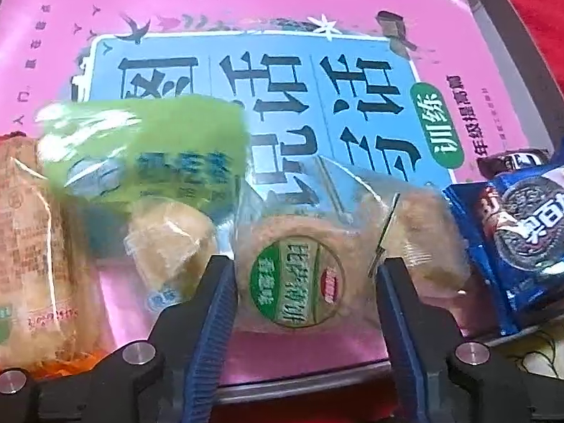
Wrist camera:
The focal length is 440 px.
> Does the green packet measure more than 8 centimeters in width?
No.
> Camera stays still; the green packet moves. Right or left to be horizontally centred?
right
